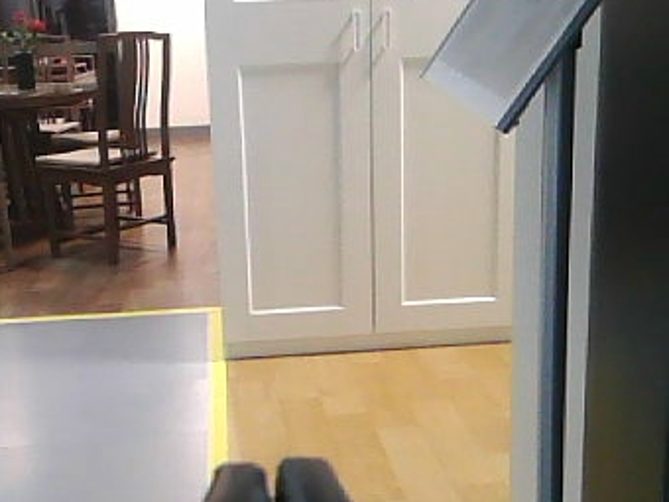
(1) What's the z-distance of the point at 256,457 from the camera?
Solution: 2007 mm
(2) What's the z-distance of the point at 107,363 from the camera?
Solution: 2455 mm
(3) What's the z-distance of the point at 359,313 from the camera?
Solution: 2521 mm
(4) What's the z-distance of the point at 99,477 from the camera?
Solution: 1886 mm
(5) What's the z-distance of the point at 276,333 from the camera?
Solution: 2509 mm
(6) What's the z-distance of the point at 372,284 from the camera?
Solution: 2518 mm
